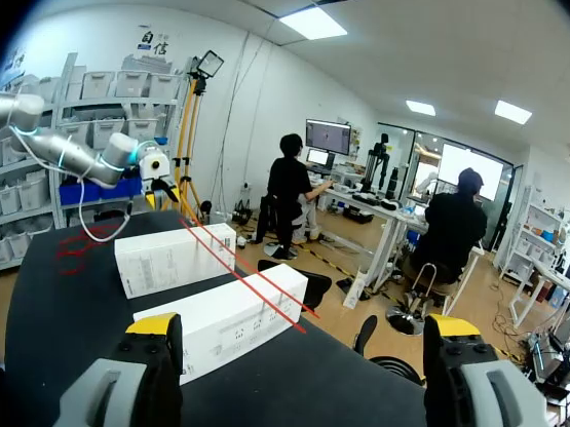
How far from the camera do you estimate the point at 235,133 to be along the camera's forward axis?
2.71 metres

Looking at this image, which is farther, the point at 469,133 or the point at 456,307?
the point at 469,133

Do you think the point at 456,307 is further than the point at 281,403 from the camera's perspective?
Yes

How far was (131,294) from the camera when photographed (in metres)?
0.34

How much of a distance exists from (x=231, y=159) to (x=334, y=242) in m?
1.76

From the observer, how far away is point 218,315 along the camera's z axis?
24.5 centimetres

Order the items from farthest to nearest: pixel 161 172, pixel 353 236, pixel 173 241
pixel 353 236
pixel 161 172
pixel 173 241

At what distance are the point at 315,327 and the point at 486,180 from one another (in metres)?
1.89

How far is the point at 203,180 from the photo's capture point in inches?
103.13

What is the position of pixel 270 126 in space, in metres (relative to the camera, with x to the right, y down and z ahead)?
(-0.232, -1.304, 3.076)

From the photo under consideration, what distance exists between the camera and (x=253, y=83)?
8.448ft

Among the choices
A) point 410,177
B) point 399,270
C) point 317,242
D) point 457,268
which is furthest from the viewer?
point 410,177

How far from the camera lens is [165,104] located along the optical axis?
1.50 meters

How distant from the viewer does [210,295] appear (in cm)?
27.8

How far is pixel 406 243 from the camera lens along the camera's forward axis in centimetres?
294.6

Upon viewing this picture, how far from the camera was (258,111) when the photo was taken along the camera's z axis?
9.236 feet

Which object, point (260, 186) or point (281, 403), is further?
point (260, 186)

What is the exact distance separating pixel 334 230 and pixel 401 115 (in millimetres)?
3907

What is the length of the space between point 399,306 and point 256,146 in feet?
8.87

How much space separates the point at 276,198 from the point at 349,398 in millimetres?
1731

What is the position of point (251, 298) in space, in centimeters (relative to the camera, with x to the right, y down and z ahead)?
(-5.0, 12.0, 29.1)

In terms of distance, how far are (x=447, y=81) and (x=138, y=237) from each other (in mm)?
3592

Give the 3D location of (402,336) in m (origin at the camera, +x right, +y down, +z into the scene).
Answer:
(0.860, 0.915, 1.252)
